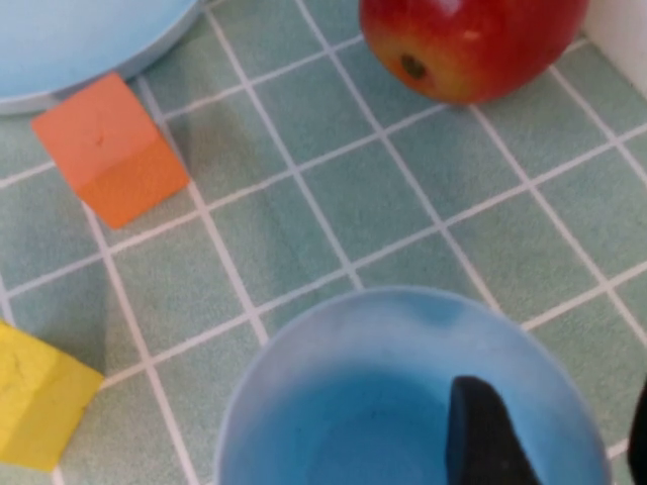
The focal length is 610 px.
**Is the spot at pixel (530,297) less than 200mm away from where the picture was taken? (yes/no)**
no

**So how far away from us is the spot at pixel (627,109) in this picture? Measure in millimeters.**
The camera is 265mm from the spot at pixel (627,109).

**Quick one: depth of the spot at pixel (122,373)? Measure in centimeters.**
That's 22.8cm.

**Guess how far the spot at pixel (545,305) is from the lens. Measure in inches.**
That's 9.2in.

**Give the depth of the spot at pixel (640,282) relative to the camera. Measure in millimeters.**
Maybe 240mm.

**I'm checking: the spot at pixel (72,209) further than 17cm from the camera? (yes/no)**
yes

